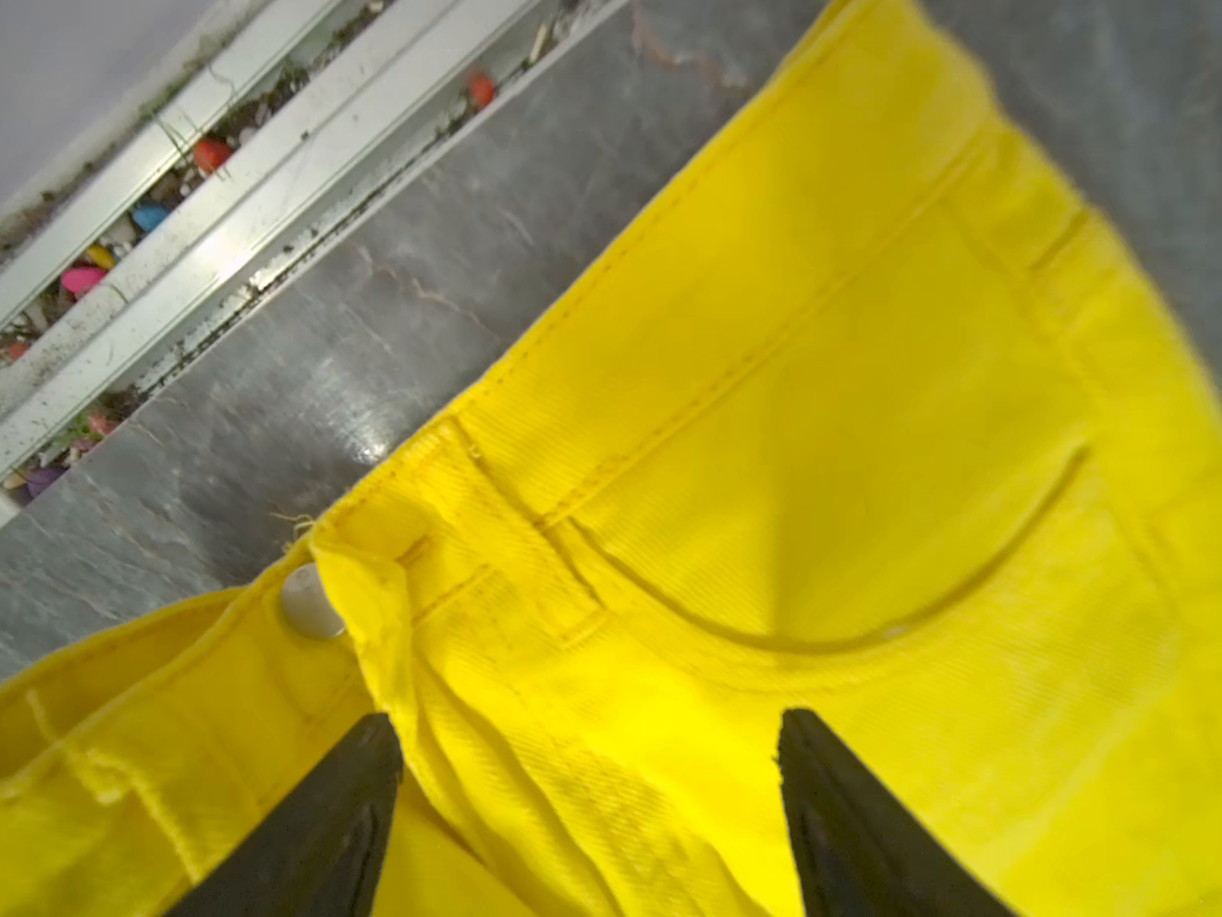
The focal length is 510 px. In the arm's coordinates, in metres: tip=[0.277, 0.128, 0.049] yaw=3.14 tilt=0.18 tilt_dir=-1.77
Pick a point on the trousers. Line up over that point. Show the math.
Trousers: at (847, 466)
Spot straight below the gripper: (571, 655)
Gap right in the image ≈ 0.061 m
Gap up in the image ≈ 0.040 m
Image right, in the arm's axes = (cos(yaw), sin(yaw)) = (cos(3.14), sin(3.14)) = (-1.000, 0.002)
Image up, in the arm's axes = (-sin(yaw), cos(yaw)) = (-0.002, -1.000)
Move = gap right × image right + gap up × image up = 0.061 × (-1.000, 0.002) + 0.040 × (-0.002, -1.000) = (-0.061, -0.040) m
New position = tip + move = (0.277, 0.128) + (-0.061, -0.040) = (0.216, 0.088) m
Length of the move = √((-0.061)² + (-0.040)²) = 0.073 m
Lined up already (within 0.02 m)? 0.073 ≥ 0.02, so no
